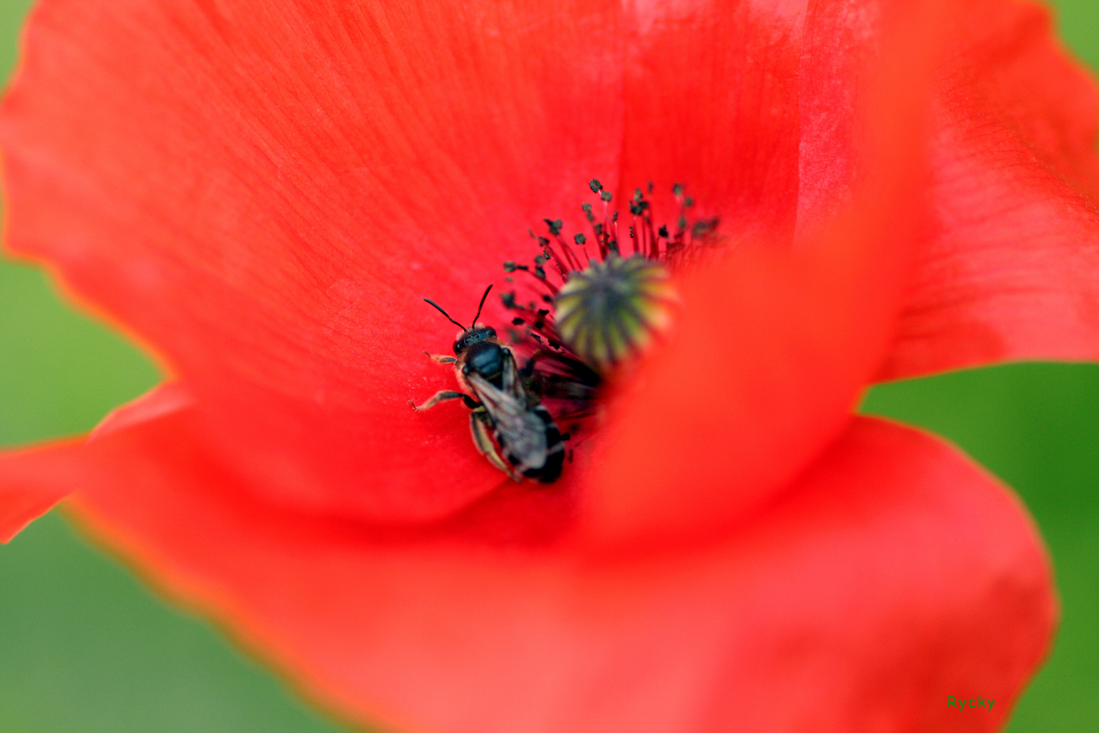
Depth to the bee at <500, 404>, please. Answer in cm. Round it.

I'd say 9 cm.

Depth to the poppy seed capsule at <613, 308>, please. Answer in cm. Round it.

I'd say 9 cm.

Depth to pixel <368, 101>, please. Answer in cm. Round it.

I'd say 10 cm.

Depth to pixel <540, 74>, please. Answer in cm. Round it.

I'd say 10 cm.

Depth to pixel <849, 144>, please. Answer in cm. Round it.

I'd say 9 cm.

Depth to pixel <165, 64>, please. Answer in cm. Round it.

I'd say 9 cm.

